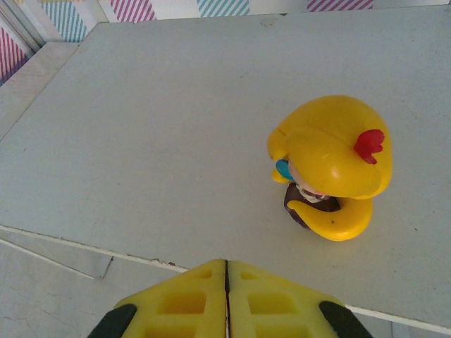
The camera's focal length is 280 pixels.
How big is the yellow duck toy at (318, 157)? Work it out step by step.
Real size ≈ 4.3 cm
Edge pixels: (270, 133), (383, 189)
Size in the image = √((383 - 270)² + (189 - 133)²) = 126 px
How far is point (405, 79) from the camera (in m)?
0.150
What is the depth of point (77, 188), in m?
0.151
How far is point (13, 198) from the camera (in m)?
0.156
